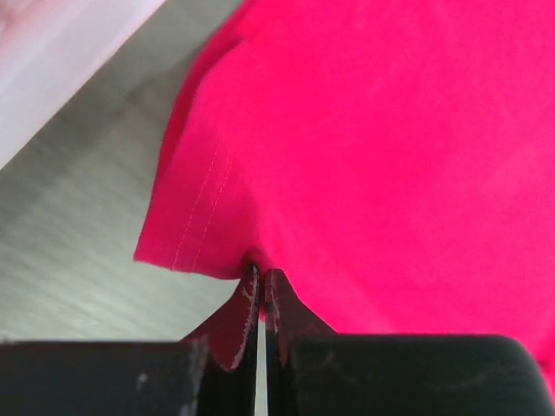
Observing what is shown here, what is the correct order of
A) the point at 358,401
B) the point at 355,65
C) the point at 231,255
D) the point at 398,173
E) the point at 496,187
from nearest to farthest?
the point at 358,401, the point at 231,255, the point at 355,65, the point at 398,173, the point at 496,187

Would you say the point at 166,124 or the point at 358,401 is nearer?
the point at 358,401

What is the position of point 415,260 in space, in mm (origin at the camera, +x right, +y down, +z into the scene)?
(100, 38, 291)

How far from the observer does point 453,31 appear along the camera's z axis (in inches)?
9.71

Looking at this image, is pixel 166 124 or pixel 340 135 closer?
pixel 166 124

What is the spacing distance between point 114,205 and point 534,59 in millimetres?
293

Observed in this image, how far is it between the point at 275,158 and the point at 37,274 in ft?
0.430

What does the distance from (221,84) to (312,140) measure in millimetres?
61

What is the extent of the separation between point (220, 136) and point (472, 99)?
0.177 m

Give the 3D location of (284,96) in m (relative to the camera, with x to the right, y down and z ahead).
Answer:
(0.003, -0.058, 0.214)

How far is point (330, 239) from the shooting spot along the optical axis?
9.94 inches

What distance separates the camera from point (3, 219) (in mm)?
172

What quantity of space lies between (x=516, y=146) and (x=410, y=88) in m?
0.121

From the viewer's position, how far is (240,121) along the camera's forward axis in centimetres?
20.6

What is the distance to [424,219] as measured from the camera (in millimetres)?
283

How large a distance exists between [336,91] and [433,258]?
0.497 feet

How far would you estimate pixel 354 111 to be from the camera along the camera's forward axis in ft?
0.767

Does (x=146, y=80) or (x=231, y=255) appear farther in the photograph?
(x=231, y=255)

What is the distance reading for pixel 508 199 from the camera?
32.1 cm

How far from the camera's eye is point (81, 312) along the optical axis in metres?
0.201

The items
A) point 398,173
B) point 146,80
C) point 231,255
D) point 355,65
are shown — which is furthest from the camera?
point 398,173

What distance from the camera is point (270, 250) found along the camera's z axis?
0.737 ft

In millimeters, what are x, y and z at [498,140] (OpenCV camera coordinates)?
(161, -49, 295)
